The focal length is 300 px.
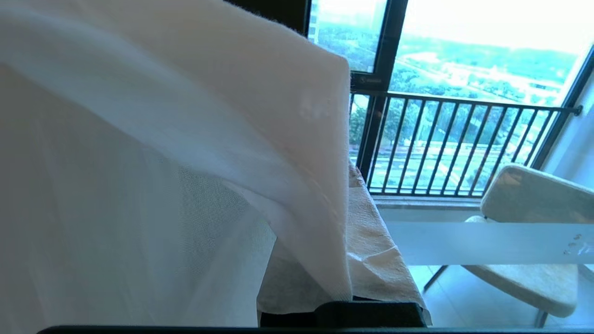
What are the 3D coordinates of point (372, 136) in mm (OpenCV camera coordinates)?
(489, -268, 2064)

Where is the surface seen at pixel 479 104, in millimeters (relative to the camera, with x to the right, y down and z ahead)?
(1173, -478, 1992)

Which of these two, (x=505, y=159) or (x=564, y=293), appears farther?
(x=505, y=159)

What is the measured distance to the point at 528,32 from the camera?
69.81 inches

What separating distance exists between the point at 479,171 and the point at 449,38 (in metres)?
1.03

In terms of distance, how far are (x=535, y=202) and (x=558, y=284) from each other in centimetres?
47.1

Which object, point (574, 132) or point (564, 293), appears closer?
point (564, 293)

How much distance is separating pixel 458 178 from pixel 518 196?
1.736 ft

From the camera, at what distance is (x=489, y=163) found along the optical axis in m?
2.24

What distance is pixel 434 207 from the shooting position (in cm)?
226.8

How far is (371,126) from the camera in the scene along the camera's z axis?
2.02 m

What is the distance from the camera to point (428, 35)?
1751 millimetres

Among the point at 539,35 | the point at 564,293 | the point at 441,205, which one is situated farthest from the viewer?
the point at 441,205

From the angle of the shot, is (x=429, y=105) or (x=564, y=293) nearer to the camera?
(x=564, y=293)

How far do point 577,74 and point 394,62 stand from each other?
1144mm

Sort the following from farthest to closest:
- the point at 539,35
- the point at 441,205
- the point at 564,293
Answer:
the point at 441,205, the point at 539,35, the point at 564,293

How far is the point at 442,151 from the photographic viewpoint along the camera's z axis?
218.3cm

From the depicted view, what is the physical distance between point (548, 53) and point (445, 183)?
101.9 centimetres

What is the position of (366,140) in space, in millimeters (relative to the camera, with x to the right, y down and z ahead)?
(449, -244, 2069)

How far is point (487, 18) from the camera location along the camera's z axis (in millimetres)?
1713

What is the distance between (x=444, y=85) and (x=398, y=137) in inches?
16.90

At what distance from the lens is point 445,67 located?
186.1 cm

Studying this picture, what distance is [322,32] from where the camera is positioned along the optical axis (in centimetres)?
170.8
